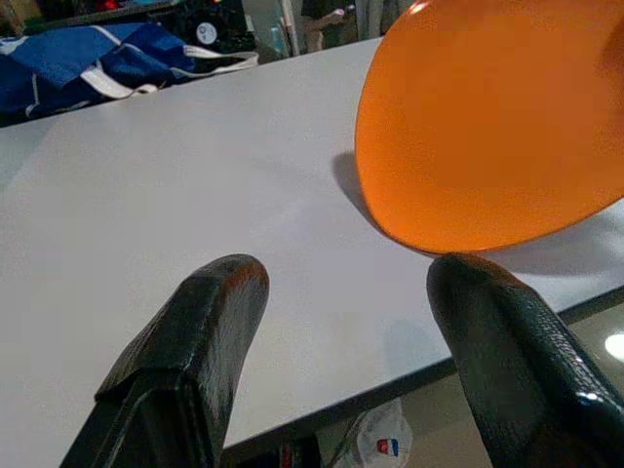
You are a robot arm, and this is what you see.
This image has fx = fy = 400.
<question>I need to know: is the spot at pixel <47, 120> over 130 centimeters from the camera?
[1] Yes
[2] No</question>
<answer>[2] No</answer>
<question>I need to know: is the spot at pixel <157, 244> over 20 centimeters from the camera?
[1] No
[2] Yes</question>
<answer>[2] Yes</answer>
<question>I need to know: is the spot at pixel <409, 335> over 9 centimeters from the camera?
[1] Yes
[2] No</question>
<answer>[1] Yes</answer>
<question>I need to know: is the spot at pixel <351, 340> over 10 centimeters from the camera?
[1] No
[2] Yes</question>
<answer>[2] Yes</answer>
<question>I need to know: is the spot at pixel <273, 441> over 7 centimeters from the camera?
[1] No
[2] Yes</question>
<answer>[2] Yes</answer>
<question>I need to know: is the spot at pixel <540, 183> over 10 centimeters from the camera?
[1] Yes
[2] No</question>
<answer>[1] Yes</answer>
